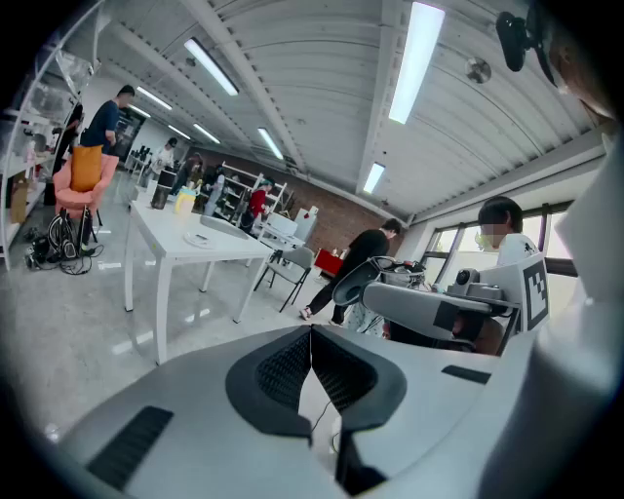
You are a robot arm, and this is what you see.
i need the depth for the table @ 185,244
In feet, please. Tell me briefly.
The table @ 185,244 lies at roughly 1.6 feet from the camera.
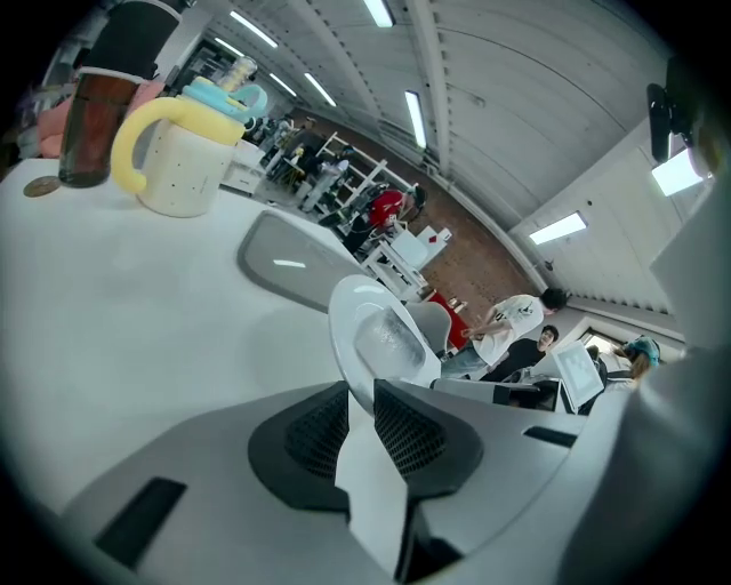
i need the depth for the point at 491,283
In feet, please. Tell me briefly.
The point at 491,283 lies at roughly 9.0 feet from the camera.
